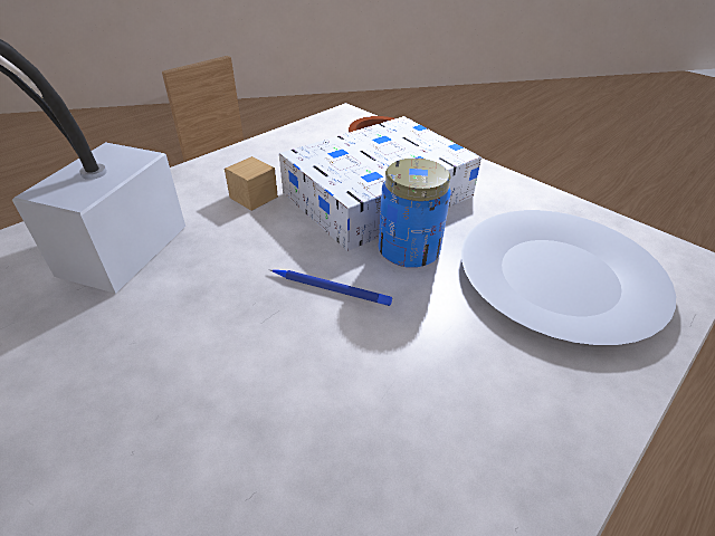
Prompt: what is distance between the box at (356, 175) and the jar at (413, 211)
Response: roughly 11.9 centimeters

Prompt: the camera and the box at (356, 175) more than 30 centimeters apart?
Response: yes

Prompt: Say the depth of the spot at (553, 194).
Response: roughly 64.9 centimeters

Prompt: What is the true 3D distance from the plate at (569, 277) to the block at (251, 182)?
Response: roughly 39.1 centimeters

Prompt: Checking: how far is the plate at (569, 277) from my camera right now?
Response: roughly 51.2 centimeters

